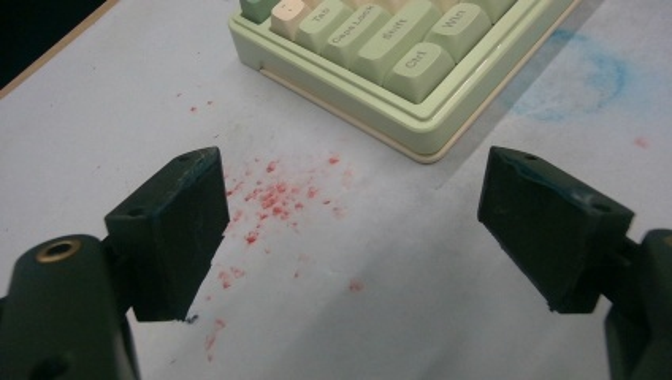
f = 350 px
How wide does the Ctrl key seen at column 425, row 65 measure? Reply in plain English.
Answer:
About 2.3 cm across.
